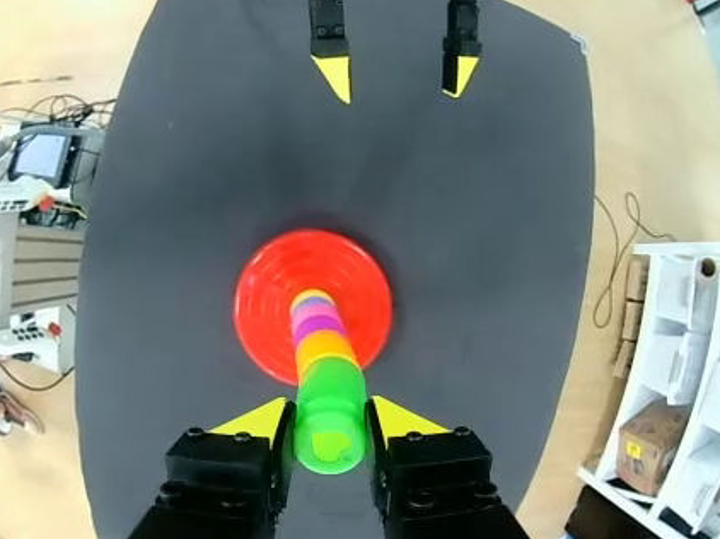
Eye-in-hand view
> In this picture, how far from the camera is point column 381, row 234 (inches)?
around 16.1 in
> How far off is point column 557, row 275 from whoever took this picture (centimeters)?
around 45.3 cm
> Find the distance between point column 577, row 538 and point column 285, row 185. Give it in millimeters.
around 2233 mm
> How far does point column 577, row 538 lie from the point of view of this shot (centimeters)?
around 129.5 cm
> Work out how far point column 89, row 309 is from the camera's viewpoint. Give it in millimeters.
around 351 mm
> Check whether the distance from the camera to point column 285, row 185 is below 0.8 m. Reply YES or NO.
YES
